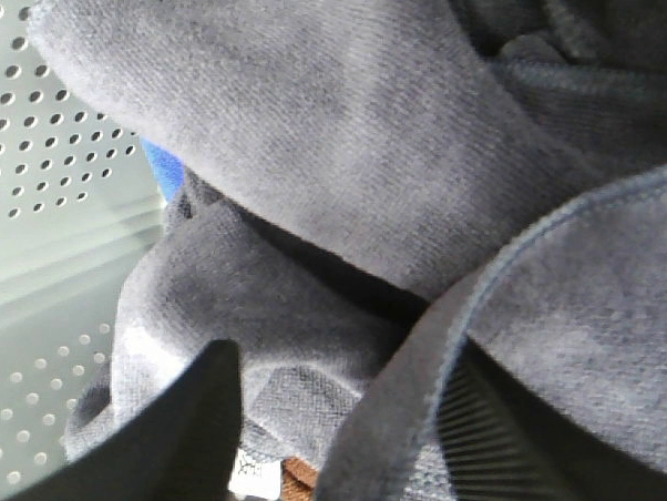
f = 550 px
From the lens, the small white tag at (247, 474) is about 20 cm away.
The z-distance from the camera to the slate blue-grey towel at (346, 136) is 13 cm.
Of the grey perforated basket at (47, 213) and the point at (394, 111), the camera is closer to the point at (394, 111).
The z-distance from the camera to the point at (609, 436) is 12 cm.
Of the point at (242, 327) and the point at (532, 328), the one sitting further away is the point at (242, 327).
The camera depth at the point at (43, 212) is 24 cm.
